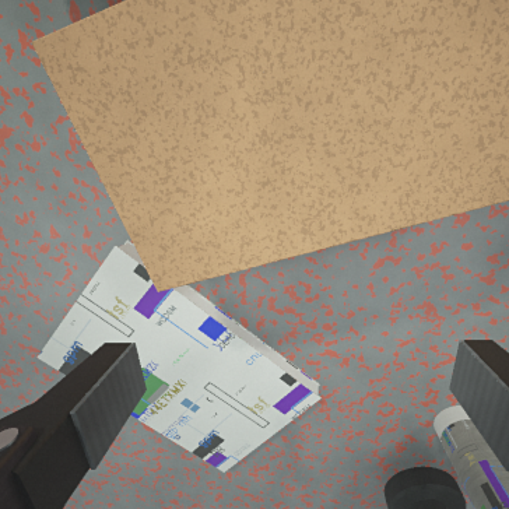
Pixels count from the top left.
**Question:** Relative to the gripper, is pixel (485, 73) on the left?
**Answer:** no

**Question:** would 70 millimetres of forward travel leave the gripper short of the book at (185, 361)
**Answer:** yes

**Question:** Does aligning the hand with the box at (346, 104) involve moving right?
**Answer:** yes

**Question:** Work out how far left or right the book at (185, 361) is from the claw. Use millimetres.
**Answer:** left: 106 millimetres

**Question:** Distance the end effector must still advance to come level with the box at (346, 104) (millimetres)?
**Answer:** 56 millimetres

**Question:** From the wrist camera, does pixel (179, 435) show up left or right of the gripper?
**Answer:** left

